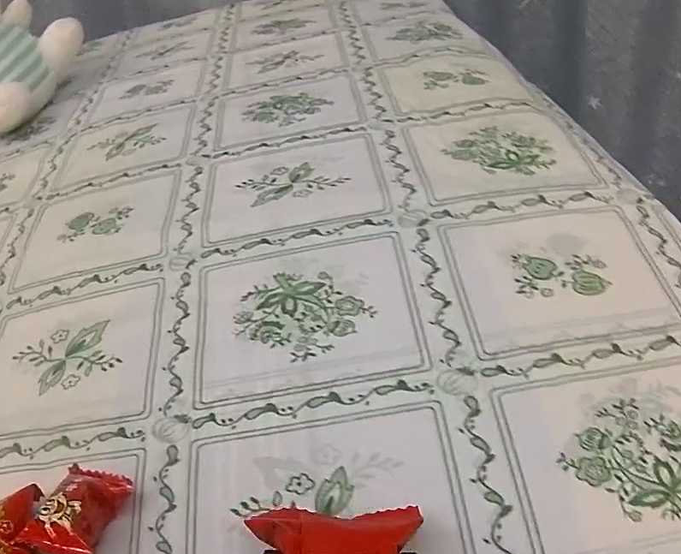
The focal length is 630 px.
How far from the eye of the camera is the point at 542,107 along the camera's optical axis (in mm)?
343

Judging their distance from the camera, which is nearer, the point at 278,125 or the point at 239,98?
the point at 278,125

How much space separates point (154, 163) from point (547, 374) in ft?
0.802

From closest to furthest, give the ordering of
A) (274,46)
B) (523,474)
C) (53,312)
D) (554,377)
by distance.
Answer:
(523,474) < (554,377) < (53,312) < (274,46)

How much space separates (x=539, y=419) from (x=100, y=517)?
0.142 m

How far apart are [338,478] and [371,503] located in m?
0.014

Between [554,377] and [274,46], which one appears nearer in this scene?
[554,377]

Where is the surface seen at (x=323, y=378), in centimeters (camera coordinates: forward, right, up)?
(21.9, -0.6, -3.5)

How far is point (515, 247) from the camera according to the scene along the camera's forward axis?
25.6 cm

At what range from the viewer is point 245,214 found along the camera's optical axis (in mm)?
296

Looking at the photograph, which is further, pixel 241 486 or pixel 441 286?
pixel 441 286

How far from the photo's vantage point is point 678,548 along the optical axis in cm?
15.2

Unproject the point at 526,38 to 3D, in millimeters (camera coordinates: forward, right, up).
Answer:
(681, 208, 282)

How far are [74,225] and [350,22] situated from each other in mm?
284

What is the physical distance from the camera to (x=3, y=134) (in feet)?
1.483

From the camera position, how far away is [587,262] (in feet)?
0.805

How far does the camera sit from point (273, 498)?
18.6cm

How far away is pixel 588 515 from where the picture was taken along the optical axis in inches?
6.52

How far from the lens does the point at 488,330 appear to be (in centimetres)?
22.5

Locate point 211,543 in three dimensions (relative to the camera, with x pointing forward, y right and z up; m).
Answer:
(0.177, -0.039, -0.078)

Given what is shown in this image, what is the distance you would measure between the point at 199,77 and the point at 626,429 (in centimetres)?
37.5

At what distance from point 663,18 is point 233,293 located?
59.5 centimetres

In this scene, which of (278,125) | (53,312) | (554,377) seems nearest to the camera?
(554,377)
